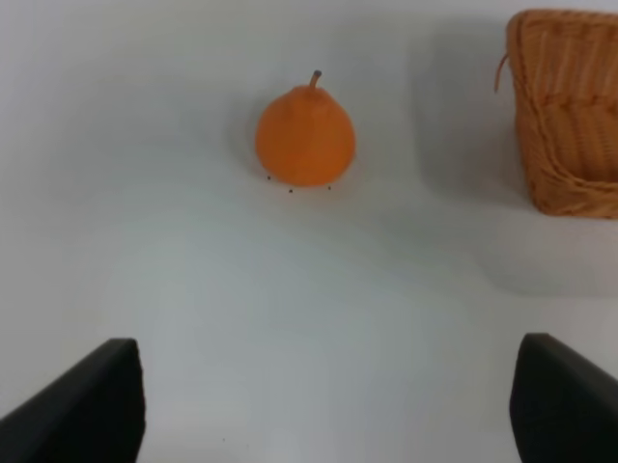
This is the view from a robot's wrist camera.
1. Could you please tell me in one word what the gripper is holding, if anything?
Nothing
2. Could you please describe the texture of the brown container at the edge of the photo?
It has a woven, wicker-like texture.
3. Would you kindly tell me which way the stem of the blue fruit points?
The fruit is actually orange rather than blue, and its stem points toward the top of the photo.
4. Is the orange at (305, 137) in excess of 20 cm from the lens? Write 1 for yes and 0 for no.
1
